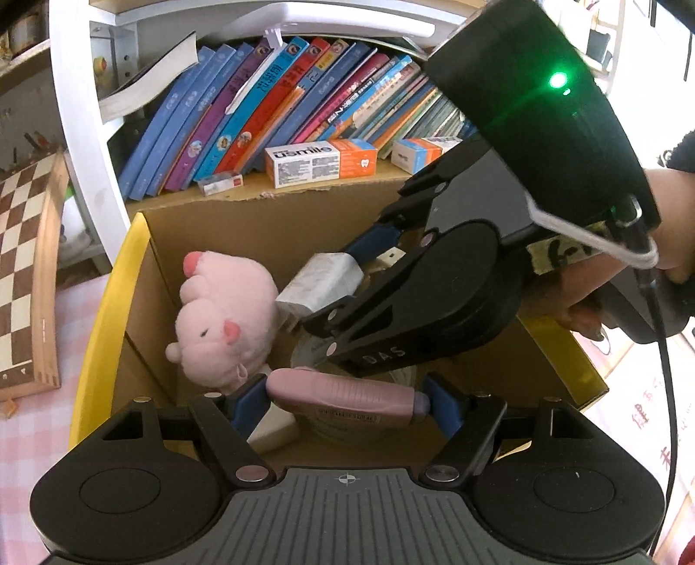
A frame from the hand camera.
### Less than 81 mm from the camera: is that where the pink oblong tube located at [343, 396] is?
Nope.

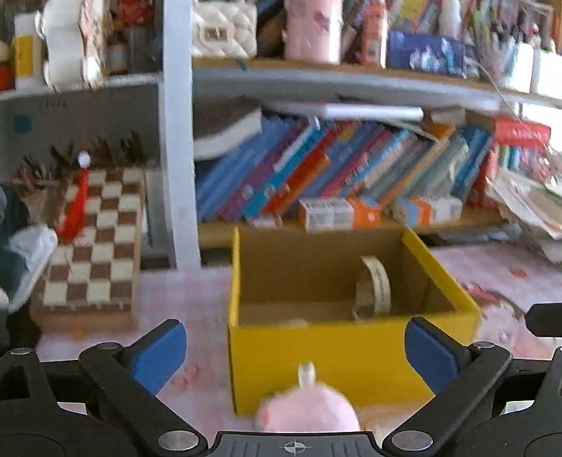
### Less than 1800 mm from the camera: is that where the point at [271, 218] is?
Yep.

